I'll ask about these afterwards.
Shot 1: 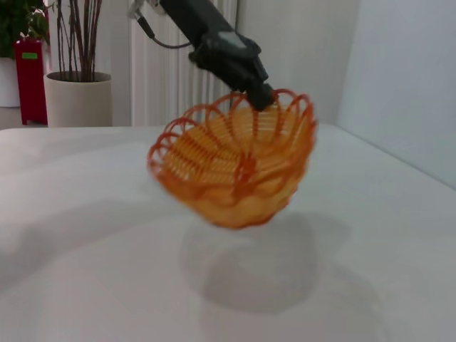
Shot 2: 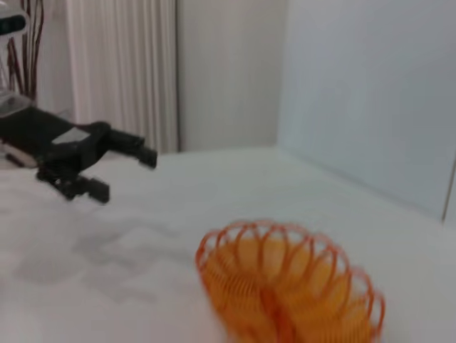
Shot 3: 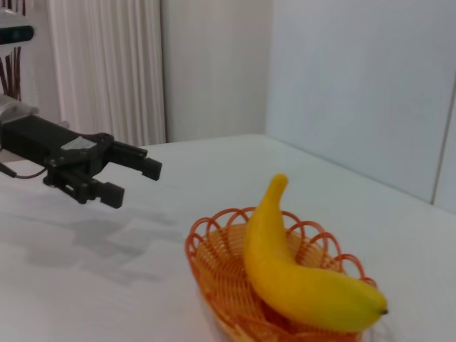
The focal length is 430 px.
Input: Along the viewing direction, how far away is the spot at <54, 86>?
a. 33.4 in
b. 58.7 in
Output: b.
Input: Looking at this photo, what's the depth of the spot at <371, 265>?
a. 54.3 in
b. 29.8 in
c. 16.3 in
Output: c.
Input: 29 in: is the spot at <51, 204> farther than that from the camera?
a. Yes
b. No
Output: b.
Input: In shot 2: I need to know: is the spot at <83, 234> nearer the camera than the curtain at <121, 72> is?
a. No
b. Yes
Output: b.
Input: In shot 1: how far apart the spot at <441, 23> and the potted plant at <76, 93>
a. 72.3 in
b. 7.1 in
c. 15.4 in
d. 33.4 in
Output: a.
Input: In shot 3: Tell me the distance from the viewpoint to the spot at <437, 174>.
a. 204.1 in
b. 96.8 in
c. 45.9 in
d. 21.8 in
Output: d.
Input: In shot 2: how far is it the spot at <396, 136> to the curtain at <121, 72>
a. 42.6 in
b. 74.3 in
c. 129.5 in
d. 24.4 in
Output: a.
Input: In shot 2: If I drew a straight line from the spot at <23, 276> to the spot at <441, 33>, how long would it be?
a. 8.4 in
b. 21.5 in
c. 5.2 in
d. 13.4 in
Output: b.
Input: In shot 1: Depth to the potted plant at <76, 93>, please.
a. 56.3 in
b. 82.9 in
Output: b.
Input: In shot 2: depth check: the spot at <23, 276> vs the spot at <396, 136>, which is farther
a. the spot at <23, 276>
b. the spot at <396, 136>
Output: b.
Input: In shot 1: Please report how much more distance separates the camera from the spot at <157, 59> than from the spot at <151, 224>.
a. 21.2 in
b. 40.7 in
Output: b.
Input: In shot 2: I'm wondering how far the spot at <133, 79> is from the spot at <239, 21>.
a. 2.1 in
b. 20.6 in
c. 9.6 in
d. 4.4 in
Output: b.
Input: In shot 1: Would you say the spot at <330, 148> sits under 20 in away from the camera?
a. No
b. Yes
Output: a.
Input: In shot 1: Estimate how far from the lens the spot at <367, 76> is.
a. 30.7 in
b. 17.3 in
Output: a.
